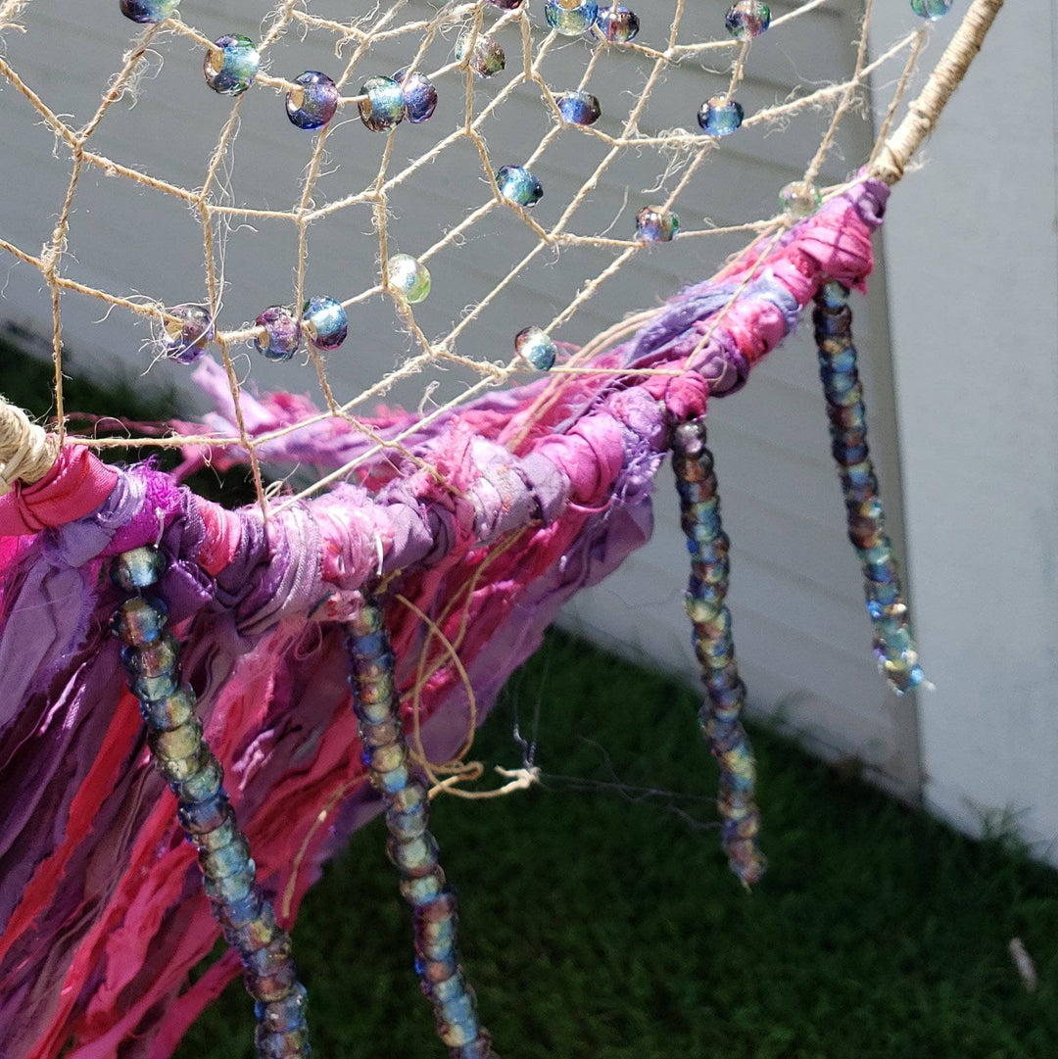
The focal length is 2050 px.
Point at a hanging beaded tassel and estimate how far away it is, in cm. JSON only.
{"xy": [717, 649], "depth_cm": 48.3}
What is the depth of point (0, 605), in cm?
36.7
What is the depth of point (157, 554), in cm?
36.6
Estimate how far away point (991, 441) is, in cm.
62.7
